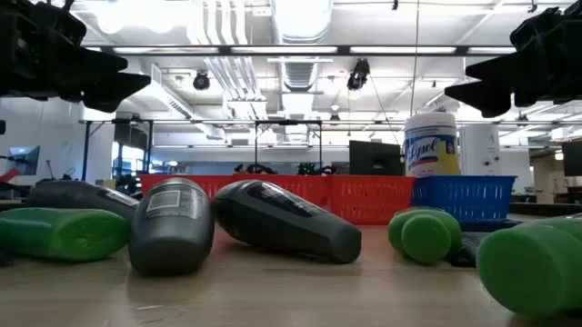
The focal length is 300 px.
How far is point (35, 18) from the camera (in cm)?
36.0
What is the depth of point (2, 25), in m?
0.288
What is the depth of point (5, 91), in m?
0.369
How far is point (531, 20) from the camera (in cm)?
37.8
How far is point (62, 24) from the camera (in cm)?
37.3
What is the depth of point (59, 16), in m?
0.363
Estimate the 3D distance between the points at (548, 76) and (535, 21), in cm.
10.6
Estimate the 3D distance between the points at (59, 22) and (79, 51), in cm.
7.7
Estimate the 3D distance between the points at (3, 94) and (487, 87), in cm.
66.1
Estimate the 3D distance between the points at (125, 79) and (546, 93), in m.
0.548
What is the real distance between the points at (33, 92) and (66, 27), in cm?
9.2
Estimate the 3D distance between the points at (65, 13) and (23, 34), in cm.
7.5
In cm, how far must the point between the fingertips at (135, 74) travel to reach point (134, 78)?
3.6
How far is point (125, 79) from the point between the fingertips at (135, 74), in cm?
4.5
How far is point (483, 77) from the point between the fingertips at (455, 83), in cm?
4.8
